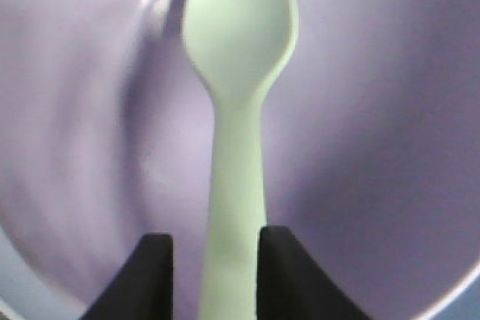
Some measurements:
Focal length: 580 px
What is the separation between the fingertips and the spoon at [240, 11] in cm? Reply in plain English. Straight-line range from the fingertips to the spoon at [240, 11]: 7.7 cm.
